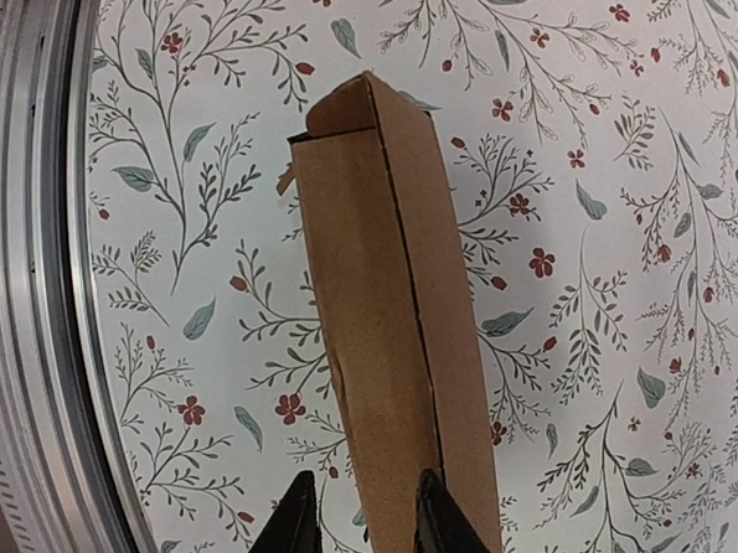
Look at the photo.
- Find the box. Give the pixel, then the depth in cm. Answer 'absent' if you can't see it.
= 385,299, 13.6 centimeters
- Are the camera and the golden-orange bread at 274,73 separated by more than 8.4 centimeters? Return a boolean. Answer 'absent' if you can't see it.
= absent
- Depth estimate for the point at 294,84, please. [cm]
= 23.0
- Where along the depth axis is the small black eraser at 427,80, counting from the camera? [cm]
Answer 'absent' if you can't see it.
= absent
